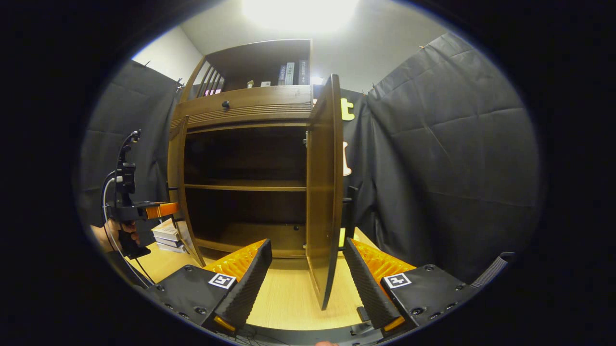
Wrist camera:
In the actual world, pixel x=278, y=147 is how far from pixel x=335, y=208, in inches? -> 27.4
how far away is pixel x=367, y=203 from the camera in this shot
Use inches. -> 47.9
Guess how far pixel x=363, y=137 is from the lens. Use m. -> 1.314
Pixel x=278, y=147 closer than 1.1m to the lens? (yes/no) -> yes
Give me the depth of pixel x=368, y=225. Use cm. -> 118.3
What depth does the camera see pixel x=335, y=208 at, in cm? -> 19.1
